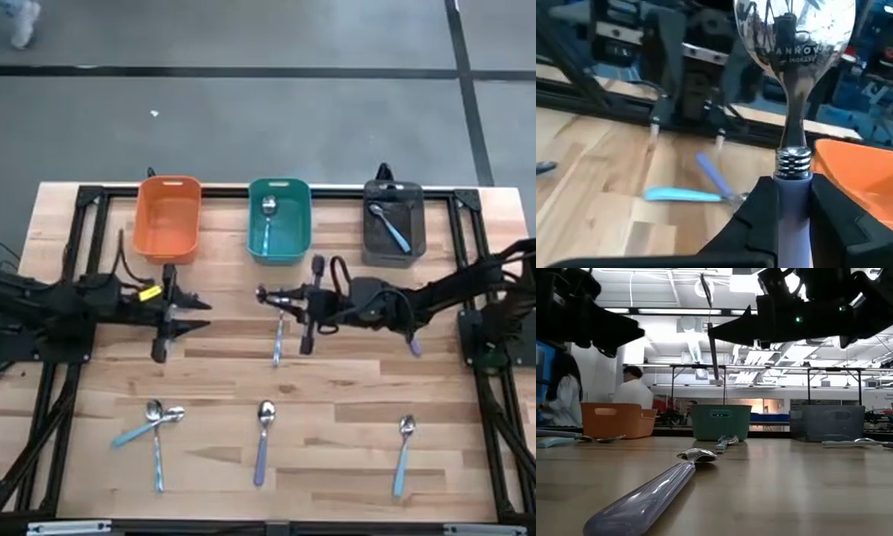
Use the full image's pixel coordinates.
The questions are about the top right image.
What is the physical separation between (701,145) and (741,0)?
42.3 centimetres

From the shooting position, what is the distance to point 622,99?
562 millimetres

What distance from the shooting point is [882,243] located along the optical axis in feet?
0.19

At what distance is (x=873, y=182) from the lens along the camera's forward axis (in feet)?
1.55

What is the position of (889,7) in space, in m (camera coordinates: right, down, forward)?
(1.991, -1.449, 3.329)

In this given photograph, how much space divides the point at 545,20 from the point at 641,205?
312 millimetres

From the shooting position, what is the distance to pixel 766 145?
55.8cm

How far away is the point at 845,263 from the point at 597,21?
270mm

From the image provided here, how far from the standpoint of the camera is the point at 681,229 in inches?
13.46

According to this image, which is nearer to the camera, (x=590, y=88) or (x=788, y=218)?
(x=788, y=218)

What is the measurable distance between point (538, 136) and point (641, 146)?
12.9 centimetres

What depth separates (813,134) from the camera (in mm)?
629

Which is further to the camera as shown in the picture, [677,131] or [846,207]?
[677,131]

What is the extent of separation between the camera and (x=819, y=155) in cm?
39.5

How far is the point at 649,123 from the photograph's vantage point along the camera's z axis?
530mm

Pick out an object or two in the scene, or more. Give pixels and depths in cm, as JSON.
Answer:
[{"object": "purple-handled spoon", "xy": [793, 20], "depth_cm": 9.1}, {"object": "metal collar", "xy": [794, 163], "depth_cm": 9.5}]

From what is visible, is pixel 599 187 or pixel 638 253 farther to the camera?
pixel 599 187

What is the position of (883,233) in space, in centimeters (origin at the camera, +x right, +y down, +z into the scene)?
(3.6, 2.1, 6.1)
